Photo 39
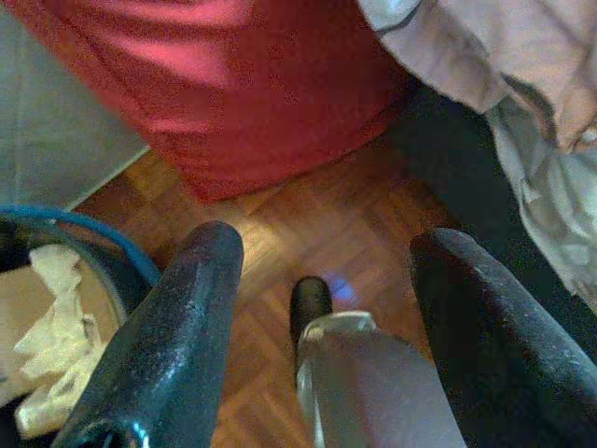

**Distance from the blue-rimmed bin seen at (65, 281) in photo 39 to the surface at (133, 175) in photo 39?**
237mm

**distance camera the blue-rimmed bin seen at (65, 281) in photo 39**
485mm

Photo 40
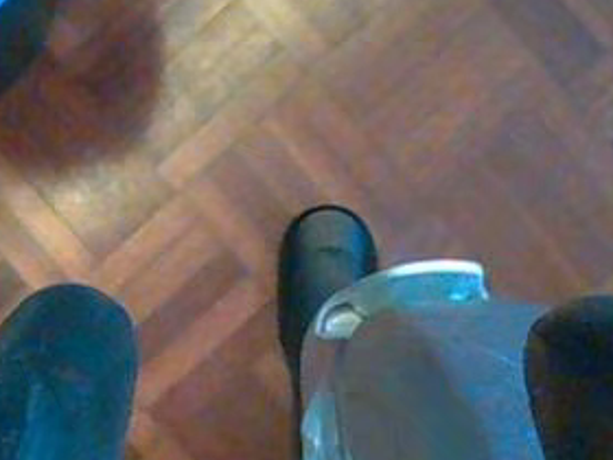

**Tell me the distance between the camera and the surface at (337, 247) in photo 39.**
647mm

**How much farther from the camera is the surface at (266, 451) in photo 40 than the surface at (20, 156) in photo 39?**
158mm

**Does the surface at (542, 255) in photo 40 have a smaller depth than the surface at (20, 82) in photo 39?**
no

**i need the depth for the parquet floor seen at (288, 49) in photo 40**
622mm

